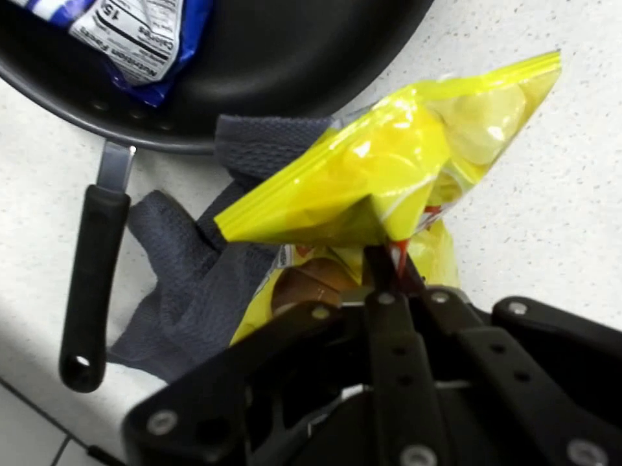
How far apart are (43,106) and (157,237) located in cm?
10.1

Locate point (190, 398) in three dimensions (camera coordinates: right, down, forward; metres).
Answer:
(-0.023, 0.031, 0.090)

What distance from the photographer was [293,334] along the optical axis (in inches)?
4.32

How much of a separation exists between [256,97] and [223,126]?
7.4 cm

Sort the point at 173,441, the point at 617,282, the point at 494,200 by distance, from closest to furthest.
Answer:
the point at 173,441 → the point at 494,200 → the point at 617,282

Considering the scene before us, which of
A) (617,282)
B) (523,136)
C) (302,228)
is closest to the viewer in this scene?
(302,228)

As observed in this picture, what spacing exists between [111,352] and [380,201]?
33.7cm

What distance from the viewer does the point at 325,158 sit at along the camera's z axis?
0.471ft

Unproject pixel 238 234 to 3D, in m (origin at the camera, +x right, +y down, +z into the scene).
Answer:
(-0.023, 0.000, 0.150)

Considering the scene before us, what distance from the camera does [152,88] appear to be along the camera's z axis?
285 mm

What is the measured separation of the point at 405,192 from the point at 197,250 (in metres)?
0.213

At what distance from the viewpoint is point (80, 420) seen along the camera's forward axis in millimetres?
487

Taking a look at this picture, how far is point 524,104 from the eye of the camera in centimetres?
13.9

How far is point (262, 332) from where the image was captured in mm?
111

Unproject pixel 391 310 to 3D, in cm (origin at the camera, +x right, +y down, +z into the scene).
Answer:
(2.0, 1.9, 11.7)

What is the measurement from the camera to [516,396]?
82 mm

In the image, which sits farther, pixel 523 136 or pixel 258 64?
pixel 523 136

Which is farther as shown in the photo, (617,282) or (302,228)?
(617,282)

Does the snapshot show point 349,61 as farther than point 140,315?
No

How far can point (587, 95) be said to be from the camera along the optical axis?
1.012ft

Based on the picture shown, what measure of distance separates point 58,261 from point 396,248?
0.337 metres

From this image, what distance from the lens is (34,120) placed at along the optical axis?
328 mm

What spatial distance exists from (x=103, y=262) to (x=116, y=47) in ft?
0.412
